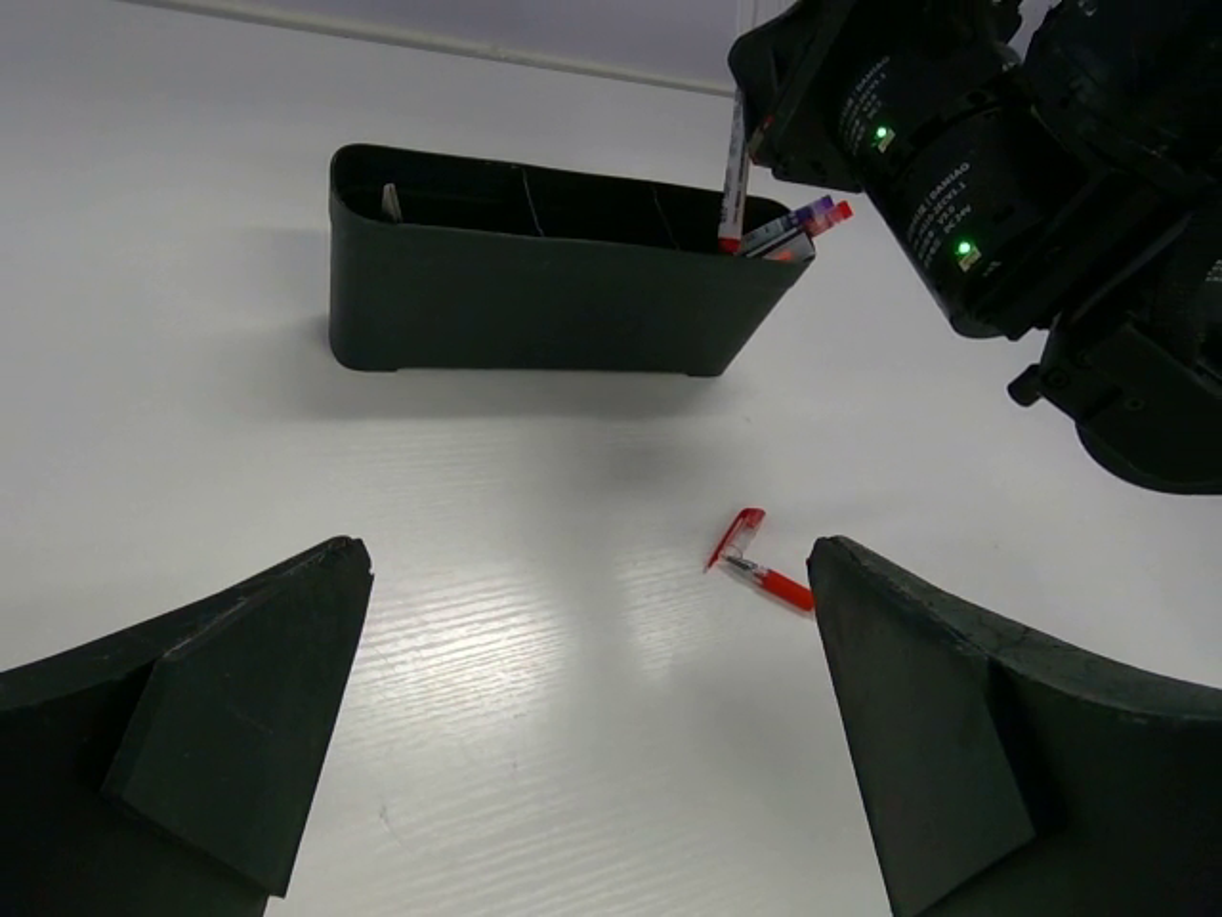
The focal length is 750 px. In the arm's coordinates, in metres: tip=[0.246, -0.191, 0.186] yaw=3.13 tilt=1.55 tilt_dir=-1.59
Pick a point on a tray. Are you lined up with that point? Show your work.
Tray: at (535, 295)
Where the gripper would land if lowered straight down: (445, 782)
Offset right in the picture ≈ 0.003 m
Offset up in the picture ≈ 0.205 m
Picture right, in the arm's axes = (cos(yaw), sin(yaw)) = (cos(3.13), sin(3.13)) = (-1.000, 0.012)
Picture up, in the arm's axes = (-sin(yaw), cos(yaw)) = (-0.012, -1.000)
Move = offset right × picture right + offset up × picture up = 0.003 × (-1.000, 0.012) + 0.205 × (-0.012, -1.000) = (-0.005, -0.205) m
Target = tip + move = (0.246, -0.191) + (-0.005, -0.205) = (0.241, -0.396) m
Distance to move = √((-0.005)² + (-0.205)²) = 0.205 m
Lined up (within 0.02 m)? 0.205 ≥ 0.02, so no
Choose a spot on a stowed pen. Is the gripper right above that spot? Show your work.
Stowed pen: at (806, 222)
Where the gripper would land if lowered straight down: (445, 782)
Offset right in the picture ≈ 0.135 m
Offset up in the picture ≈ 0.268 m
Picture right, in the arm's axes = (cos(yaw), sin(yaw)) = (cos(3.13), sin(3.13)) = (-1.000, 0.012)
Picture up, in the arm's axes = (-sin(yaw), cos(yaw)) = (-0.012, -1.000)
Move = offset right × picture right + offset up × picture up = 0.135 × (-1.000, 0.012) + 0.268 × (-0.012, -1.000) = (-0.138, -0.266) m
Target = tip + move = (0.246, -0.191) + (-0.138, -0.266) = (0.108, -0.457) m
Distance to move = √((-0.138)² + (-0.266)²) = 0.300 m
Lined up (within 0.02 m)? 0.300 ≥ 0.02, so no
